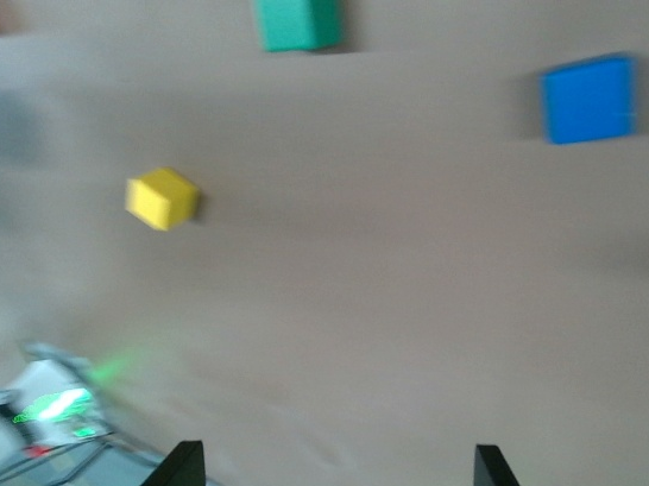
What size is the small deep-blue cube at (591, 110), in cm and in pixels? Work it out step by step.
Real span ≈ 5.1 cm
Opposite edges: (585, 61), (596, 139)
Span in the image = √((596 − 585)² + (139 − 61)²) = 79 px
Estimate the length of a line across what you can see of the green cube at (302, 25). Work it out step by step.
Real span ≈ 6.7 cm
Opposite edges: (260, 25), (340, 25)
Span in the image = 340 − 260 = 80 px
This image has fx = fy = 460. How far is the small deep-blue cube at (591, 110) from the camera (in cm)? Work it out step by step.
Distance from the camera = focal length × real span / span in the image = 460 × 5.1 / 79 = 29.7 cm
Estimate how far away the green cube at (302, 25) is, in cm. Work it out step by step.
Distance from the camera = focal length × real span / span in the image = 460 × 6.7 / 80 = 38.5 cm
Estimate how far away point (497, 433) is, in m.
0.558
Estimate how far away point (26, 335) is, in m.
0.990
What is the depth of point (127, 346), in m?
0.830
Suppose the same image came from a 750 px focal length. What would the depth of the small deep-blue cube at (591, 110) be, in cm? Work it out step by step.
Distance from the camera = focal length × real span / span in the image = 750 × 5.1 / 79 = 48.4 cm
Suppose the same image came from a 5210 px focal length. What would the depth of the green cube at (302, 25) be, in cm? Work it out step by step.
Distance from the camera = focal length × real span / span in the image = 5210 × 6.7 / 80 = 436.3 cm
